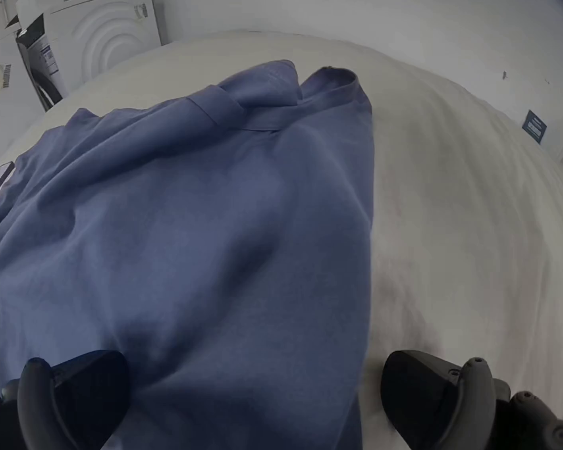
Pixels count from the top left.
For this image, determine the depth of the point at column 135, row 405. Reply in plain English.
=> 2.3 in or so.
What's the depth of the point at column 143, row 301 in this frame? Reply in plain English.
=> 3.3 in from the camera.
Depth to the point at column 182, row 312, please. Reply in plain English.
=> About 3.3 in from the camera.
